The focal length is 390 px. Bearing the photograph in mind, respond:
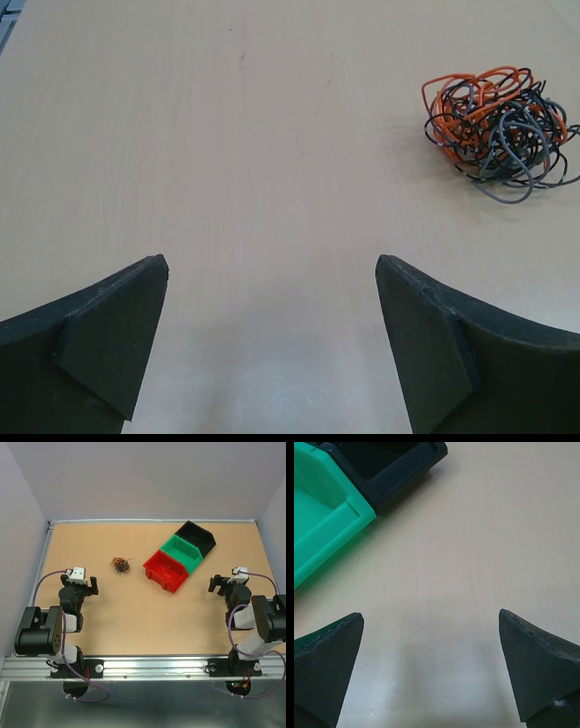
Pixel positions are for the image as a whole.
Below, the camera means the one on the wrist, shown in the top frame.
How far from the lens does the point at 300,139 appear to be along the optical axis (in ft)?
0.894

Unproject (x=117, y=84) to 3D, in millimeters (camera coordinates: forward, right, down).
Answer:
(312, -141, -109)

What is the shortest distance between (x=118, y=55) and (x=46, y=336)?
1.048ft

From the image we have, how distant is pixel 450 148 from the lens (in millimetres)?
259

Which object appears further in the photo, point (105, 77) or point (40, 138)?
point (105, 77)

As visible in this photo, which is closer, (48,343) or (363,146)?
(48,343)

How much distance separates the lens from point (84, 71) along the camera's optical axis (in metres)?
0.322

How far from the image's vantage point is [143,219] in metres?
0.244

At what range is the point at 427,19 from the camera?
338mm

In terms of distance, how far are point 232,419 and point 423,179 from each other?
18.0cm

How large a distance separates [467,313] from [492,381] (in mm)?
20

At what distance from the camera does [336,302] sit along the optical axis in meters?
0.211

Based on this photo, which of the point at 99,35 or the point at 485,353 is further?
the point at 99,35

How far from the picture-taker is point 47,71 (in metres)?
0.325

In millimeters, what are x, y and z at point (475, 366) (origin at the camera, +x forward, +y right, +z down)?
(75, 36, 30)

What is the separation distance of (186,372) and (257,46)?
0.265 meters

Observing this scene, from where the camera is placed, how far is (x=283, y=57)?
320 mm
